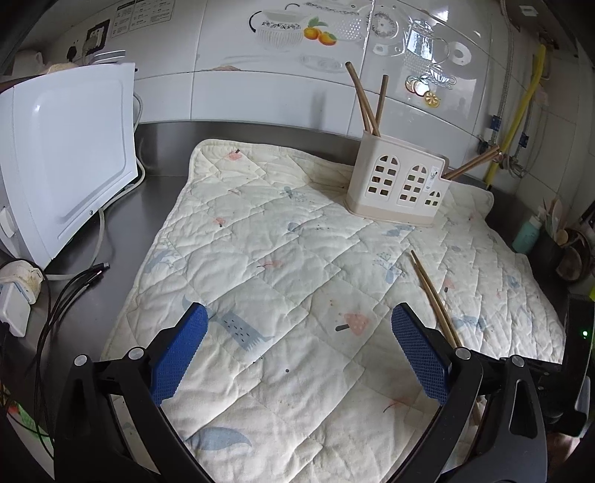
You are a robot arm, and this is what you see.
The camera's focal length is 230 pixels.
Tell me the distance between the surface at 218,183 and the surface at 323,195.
About 20.1 cm
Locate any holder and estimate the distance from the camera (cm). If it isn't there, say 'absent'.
396,187, 36.2 cm
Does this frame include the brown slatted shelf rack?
No
